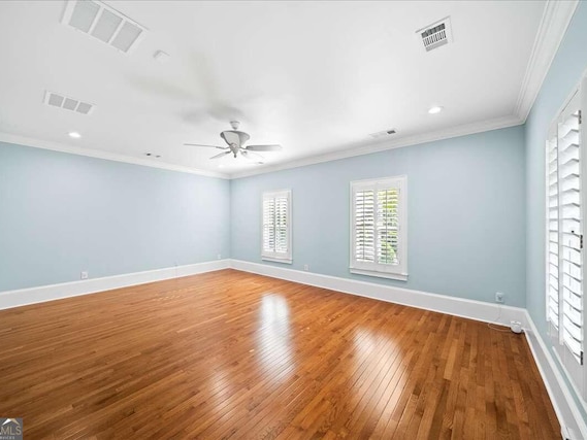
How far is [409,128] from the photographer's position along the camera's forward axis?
3.83 meters

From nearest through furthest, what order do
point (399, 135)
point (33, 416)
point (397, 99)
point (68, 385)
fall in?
point (33, 416), point (68, 385), point (397, 99), point (399, 135)

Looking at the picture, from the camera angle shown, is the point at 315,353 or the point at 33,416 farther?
the point at 315,353

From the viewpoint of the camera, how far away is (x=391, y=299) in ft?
14.3

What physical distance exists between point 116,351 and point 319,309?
8.83 feet

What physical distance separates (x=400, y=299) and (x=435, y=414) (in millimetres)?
2577

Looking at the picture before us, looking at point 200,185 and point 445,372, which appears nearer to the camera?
point 445,372

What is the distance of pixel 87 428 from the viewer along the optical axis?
162 centimetres

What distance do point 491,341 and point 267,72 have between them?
3.86 metres

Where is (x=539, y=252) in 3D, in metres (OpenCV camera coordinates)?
(2.53, 0.34, 2.63)

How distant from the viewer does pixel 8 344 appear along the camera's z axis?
271 cm

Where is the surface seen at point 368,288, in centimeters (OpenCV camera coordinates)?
(139, 126, 464)

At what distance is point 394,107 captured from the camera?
3157 millimetres

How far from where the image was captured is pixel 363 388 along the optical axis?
2.08 meters

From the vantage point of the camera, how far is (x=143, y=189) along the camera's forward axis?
5553 millimetres

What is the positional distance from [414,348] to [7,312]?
18.9ft

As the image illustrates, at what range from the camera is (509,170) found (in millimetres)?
3457

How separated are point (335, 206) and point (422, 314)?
2.45 m

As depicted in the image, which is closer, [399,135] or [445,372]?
[445,372]

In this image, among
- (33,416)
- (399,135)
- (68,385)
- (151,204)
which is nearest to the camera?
(33,416)

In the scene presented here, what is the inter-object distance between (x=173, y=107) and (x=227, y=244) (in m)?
4.82

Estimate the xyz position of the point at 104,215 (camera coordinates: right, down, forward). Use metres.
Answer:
(-3.88, -0.09, 4.95)

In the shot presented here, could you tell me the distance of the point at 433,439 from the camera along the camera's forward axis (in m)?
1.61
